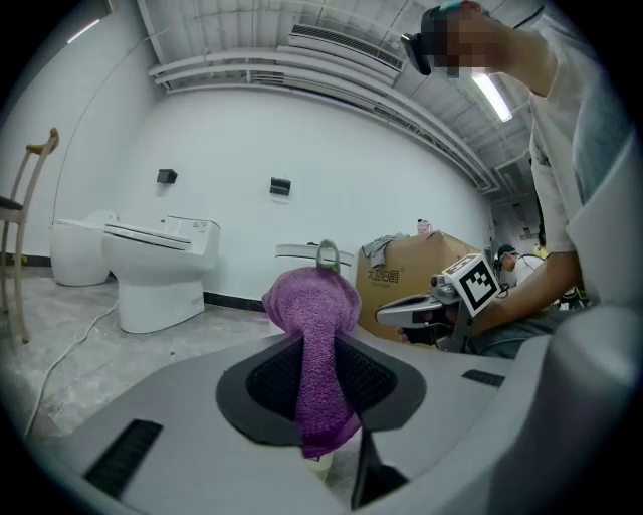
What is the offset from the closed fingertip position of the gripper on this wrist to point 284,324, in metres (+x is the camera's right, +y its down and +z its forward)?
(-0.034, -0.002, 0.000)

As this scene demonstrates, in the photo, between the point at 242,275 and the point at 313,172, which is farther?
the point at 313,172

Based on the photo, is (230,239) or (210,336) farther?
(230,239)

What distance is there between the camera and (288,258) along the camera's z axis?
1.722 ft

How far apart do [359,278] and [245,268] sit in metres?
0.955

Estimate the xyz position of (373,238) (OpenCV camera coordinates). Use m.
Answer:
(0.533, -0.187, 1.426)

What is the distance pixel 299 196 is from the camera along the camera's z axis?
1.272 metres

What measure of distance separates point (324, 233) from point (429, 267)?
0.868 meters

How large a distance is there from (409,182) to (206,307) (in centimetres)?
243.8

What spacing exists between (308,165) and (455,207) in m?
2.294

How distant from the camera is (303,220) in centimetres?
127.2

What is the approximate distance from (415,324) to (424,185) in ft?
7.238

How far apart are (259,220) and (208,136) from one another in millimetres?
1117

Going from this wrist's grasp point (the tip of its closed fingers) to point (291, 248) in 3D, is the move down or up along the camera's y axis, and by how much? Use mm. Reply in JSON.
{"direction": "up", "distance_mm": 85}

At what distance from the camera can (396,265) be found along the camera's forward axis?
0.866 m

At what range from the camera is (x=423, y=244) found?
0.692 m

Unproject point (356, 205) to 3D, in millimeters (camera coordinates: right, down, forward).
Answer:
(361, -504, 1394)

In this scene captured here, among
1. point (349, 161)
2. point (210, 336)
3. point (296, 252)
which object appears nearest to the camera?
point (296, 252)

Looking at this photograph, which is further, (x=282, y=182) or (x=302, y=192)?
(x=302, y=192)

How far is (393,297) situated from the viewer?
85.1 cm

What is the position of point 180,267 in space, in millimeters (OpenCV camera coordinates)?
(-669, 44, 584)

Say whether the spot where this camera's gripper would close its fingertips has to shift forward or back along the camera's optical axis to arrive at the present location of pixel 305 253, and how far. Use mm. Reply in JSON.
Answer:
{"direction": "forward", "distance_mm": 397}

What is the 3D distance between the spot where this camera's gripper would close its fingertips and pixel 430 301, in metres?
0.193

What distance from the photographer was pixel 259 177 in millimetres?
1194

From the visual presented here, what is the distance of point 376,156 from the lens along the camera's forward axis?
1.496 meters

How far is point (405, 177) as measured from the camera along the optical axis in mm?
1581

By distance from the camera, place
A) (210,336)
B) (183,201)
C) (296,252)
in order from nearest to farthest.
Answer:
(296,252), (210,336), (183,201)
